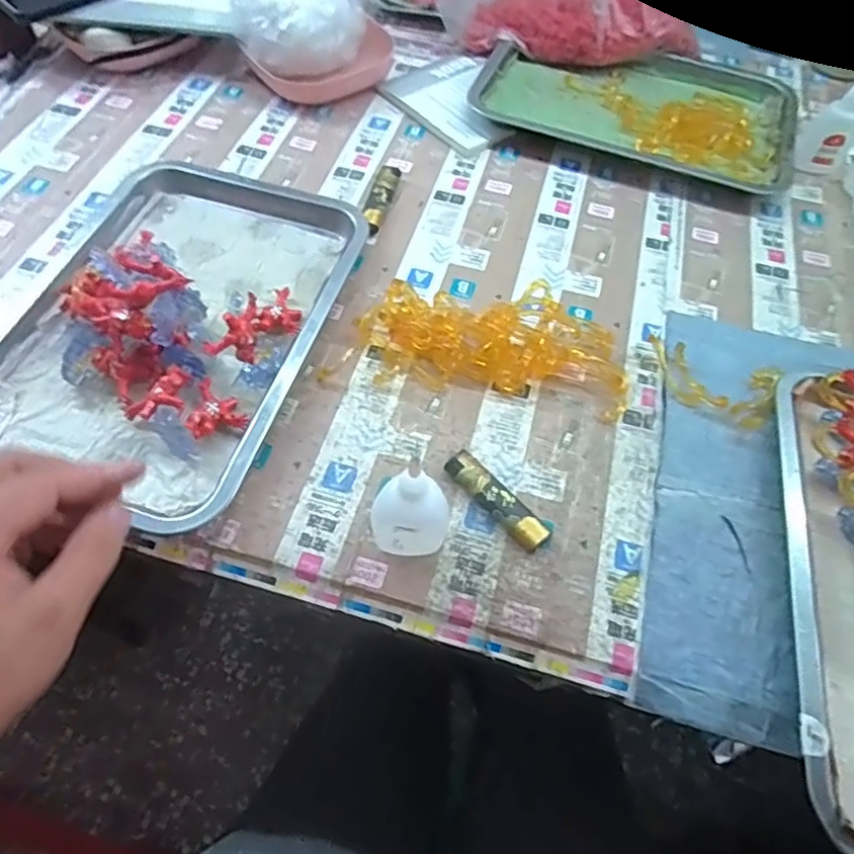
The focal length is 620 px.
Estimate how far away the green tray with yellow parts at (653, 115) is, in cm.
63.1
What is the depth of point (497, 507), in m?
0.388
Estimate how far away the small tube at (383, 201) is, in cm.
54.1
